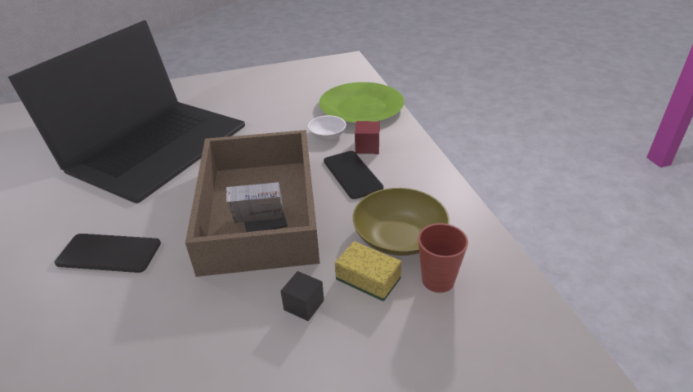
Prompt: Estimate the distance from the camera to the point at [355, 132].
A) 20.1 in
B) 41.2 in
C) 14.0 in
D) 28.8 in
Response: B

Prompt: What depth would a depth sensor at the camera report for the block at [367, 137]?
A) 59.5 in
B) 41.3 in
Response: B

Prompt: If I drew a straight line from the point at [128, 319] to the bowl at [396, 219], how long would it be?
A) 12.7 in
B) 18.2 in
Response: B

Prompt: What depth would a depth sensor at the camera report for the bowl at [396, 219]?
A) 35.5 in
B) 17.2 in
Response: A

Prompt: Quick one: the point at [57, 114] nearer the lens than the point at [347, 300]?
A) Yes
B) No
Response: B

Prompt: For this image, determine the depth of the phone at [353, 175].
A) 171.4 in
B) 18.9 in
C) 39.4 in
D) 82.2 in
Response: C

